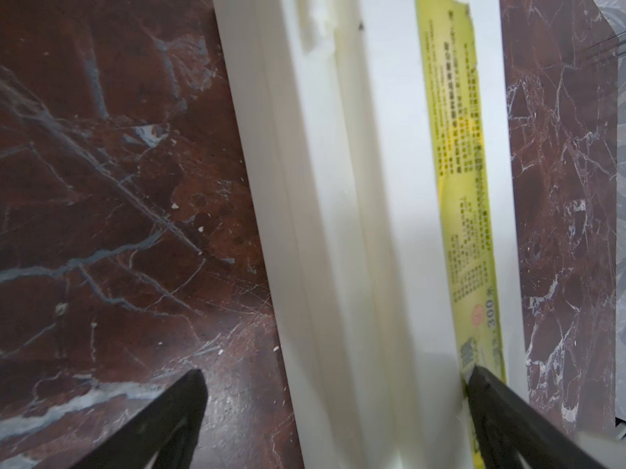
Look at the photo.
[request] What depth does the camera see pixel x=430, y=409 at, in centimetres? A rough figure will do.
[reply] 8 centimetres
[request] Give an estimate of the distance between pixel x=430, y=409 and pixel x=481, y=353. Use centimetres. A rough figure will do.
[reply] 3 centimetres
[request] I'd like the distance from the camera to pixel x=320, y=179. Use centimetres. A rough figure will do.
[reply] 8 centimetres
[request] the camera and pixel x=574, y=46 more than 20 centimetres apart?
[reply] yes
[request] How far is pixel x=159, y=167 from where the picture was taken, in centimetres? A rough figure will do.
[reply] 13 centimetres
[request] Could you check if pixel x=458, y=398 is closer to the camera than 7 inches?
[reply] yes
